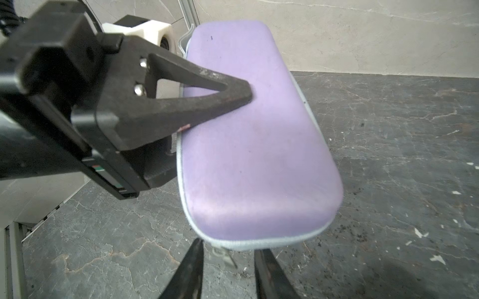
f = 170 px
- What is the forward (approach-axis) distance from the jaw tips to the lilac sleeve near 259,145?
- Approx. 0.019 meters
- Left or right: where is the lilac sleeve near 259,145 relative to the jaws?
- Right
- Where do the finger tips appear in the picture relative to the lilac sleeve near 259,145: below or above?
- Below
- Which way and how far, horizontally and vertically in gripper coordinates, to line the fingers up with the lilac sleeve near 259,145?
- Right by 0.014 meters / up by 0.050 meters
